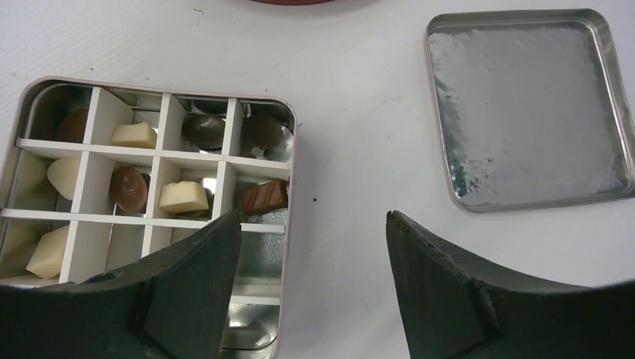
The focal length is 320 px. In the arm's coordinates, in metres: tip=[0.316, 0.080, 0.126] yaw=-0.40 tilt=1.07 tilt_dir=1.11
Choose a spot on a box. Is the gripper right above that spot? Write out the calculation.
Box: pixel (290, 180)
Where the gripper would land: (298, 226)
Offset right in the image ≈ -0.009 m
Offset up in the image ≈ 0.028 m
Image right, in the arm's axes = (cos(yaw), sin(yaw)) = (cos(-0.40), sin(-0.40)) = (0.921, -0.389)
Image up, in the arm's axes = (-sin(yaw), cos(yaw)) = (0.389, 0.921)
Move = offset right · image right + offset up · image up = -0.009 · (0.921, -0.389) + 0.028 · (0.389, 0.921) = (0.003, 0.029) m
Goal = tip + move = (0.316, 0.080) + (0.003, 0.029) = (0.319, 0.109) m
Distance to move = √(0.003² + 0.029²) = 0.029 m
Lined up (within 0.02 m)? 0.029 ≥ 0.02, so no
